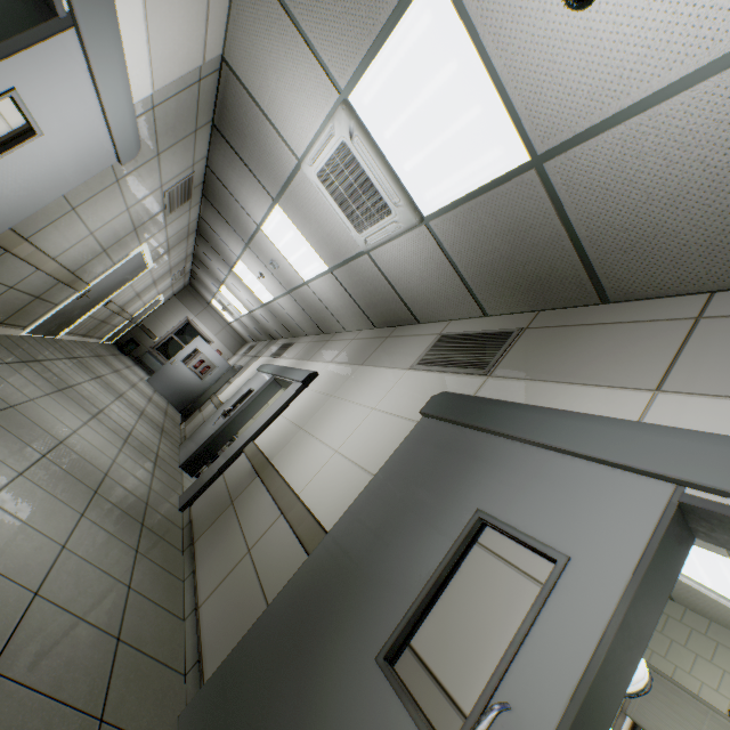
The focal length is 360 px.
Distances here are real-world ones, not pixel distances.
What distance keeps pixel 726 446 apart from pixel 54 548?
337 centimetres

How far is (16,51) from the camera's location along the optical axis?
1.73 m

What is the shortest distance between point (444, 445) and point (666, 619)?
5237 millimetres

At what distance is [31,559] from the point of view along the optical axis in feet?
6.63

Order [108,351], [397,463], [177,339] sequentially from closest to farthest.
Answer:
[397,463], [108,351], [177,339]

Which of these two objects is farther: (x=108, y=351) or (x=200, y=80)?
(x=108, y=351)

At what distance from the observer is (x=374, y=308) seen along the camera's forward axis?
4.56 metres

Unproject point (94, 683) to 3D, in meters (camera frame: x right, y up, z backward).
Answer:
(-1.26, -1.49, -1.70)

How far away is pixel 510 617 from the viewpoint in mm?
1339

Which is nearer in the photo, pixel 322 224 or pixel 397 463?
pixel 397 463

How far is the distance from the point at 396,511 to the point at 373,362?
2293 millimetres

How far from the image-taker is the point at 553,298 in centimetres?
254

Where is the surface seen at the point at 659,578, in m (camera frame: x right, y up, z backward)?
(1.00, -0.73, -1.24)

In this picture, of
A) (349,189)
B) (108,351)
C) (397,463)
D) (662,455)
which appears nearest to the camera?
(662,455)

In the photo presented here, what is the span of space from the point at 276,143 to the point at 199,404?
944 centimetres

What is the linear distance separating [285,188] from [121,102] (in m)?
1.70

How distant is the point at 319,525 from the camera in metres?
2.41

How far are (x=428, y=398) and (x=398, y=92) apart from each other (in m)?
2.02

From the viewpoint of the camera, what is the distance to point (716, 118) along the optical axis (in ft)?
4.56

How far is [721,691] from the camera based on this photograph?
4.09 metres

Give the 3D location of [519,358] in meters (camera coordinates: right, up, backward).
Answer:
(1.04, 0.04, -2.46)

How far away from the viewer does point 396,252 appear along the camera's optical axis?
3.40m

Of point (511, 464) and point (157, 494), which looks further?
point (157, 494)
